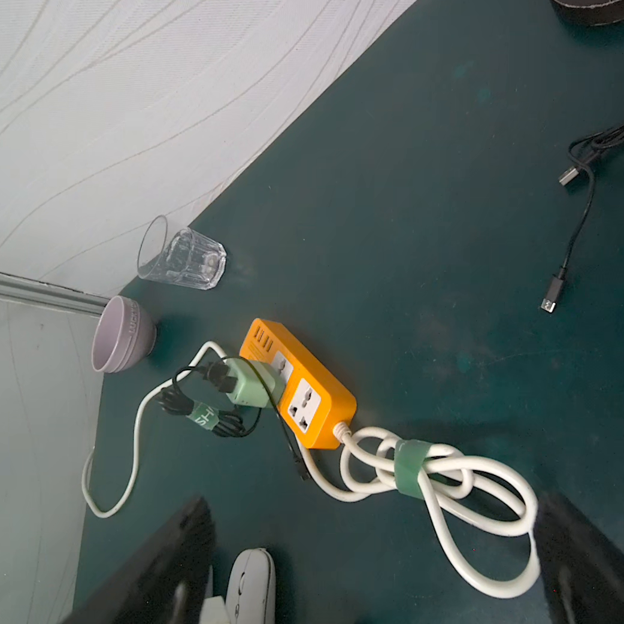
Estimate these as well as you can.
camera range to the green plug at (250, 381) (m) = 0.35
the green plug at (250, 381) left-right offset (m; use signs: + is left) = +0.10
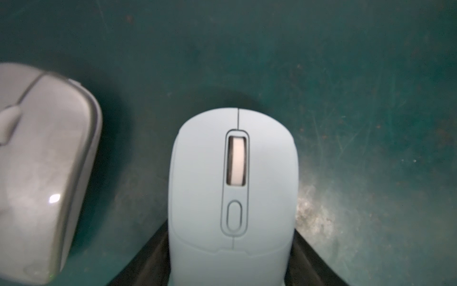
camera range to the grey mouse at (42, 173) (m) = 0.07
the grey mouse at (42, 173) left-right offset (m; positive means left) = +0.08
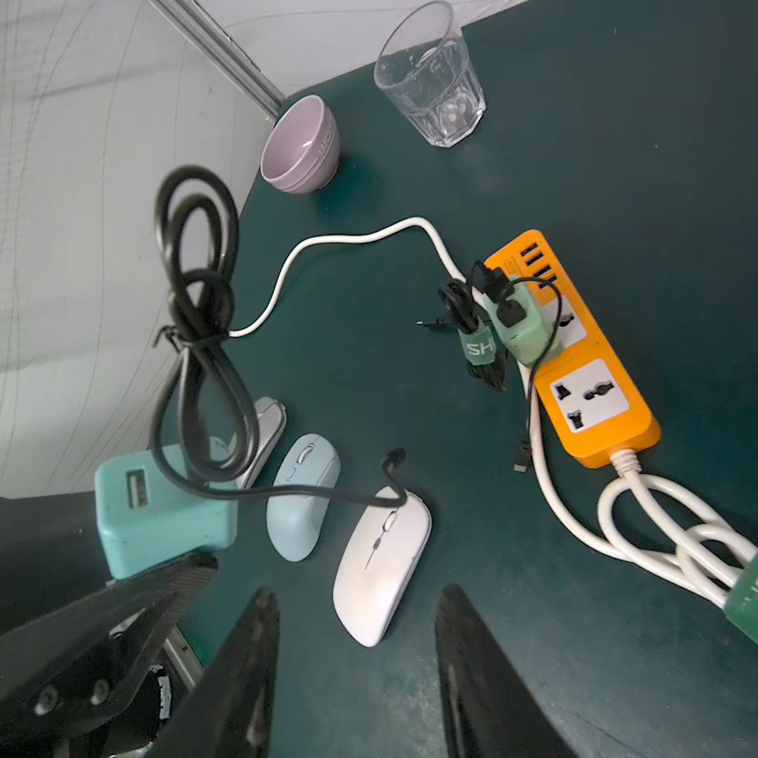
camera range to the green adapter at (520, 330) (m) = 0.25
the orange power strip at (589, 392) left-right offset (m; count left as positive) = -0.15
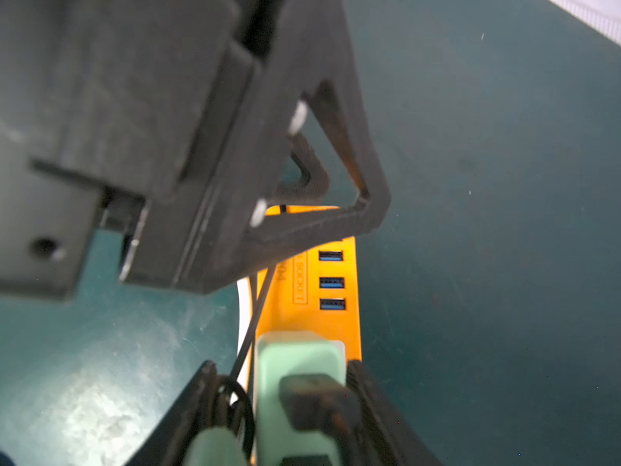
camera range to the pale green adapter at (299, 363) (m) = 0.07
